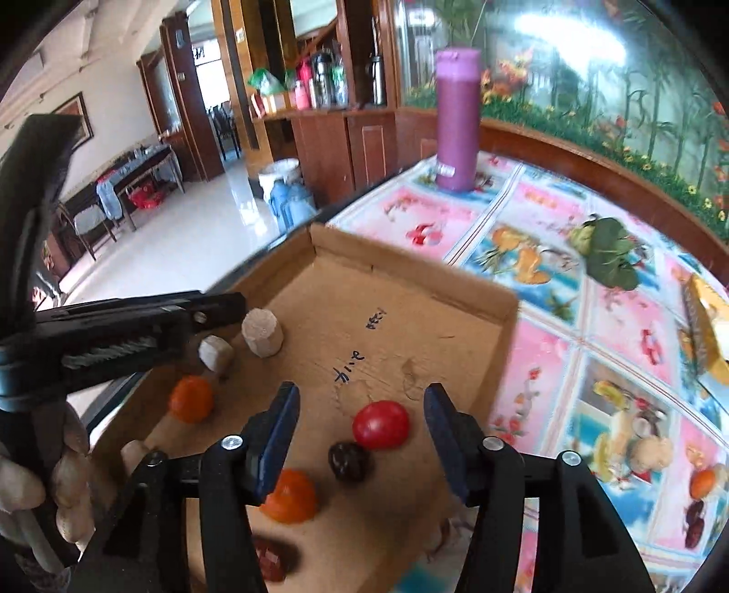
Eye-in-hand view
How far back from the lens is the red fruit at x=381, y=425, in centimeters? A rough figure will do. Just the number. 14
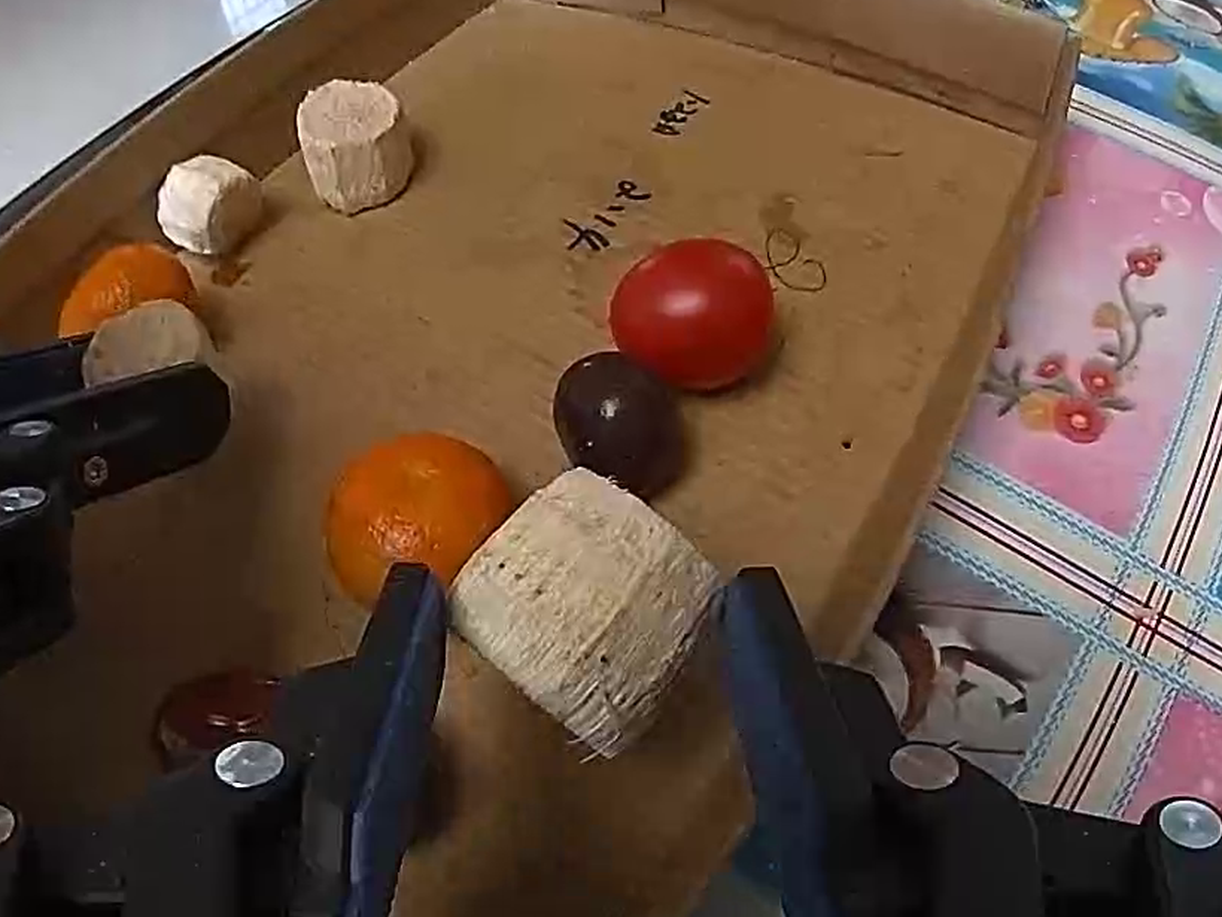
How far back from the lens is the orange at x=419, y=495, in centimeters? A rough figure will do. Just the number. 15
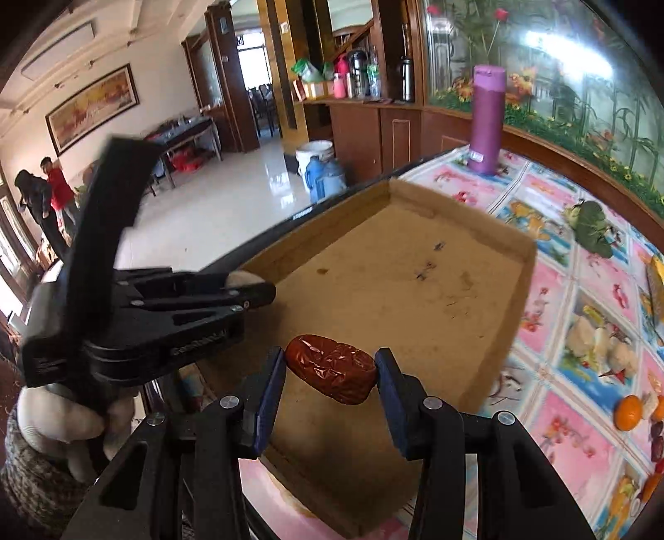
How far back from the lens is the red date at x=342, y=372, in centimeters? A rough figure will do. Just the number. 10
